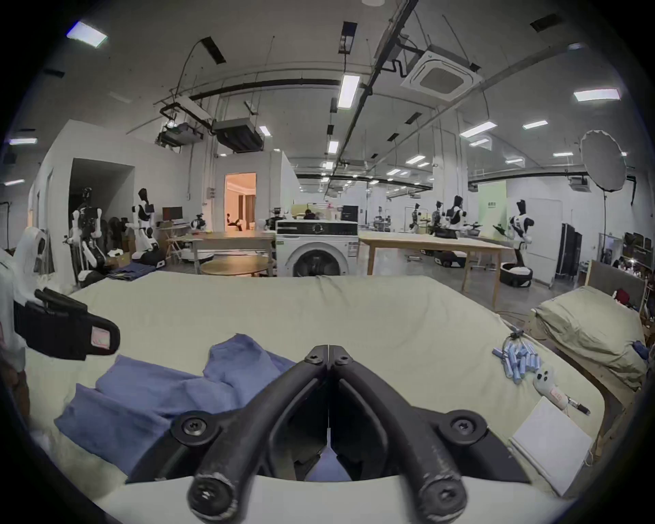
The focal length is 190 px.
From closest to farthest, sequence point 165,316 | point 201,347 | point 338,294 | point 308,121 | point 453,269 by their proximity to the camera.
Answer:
point 201,347
point 165,316
point 338,294
point 453,269
point 308,121

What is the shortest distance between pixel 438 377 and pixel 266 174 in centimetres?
655.6

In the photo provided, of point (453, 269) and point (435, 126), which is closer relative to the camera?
point (453, 269)

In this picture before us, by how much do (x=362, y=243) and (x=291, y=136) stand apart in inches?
350.85

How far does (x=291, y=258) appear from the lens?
4.467 ft

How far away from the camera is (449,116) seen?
466.1cm

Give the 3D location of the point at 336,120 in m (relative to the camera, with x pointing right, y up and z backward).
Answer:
(0.408, 6.025, -6.846)

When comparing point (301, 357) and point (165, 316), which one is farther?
point (165, 316)

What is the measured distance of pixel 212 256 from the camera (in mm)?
3645

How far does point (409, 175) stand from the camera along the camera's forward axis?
7732mm

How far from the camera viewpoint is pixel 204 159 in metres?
4.700

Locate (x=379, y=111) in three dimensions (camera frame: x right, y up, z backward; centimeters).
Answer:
(200.3, 580.6, -585.7)

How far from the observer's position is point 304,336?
472 millimetres

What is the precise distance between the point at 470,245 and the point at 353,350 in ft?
5.081

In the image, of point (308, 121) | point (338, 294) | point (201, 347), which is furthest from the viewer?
point (308, 121)

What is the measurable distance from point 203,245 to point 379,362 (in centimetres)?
164.0

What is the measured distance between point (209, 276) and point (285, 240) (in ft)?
1.873

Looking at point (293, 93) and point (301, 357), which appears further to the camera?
point (293, 93)

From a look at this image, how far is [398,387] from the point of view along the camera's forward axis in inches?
11.95

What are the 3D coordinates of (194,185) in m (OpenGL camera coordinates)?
(-4.097, 2.366, -4.808)

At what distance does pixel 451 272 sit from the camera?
333.1 centimetres

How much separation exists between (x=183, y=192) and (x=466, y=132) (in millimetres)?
8265

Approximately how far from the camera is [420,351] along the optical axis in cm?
40.1
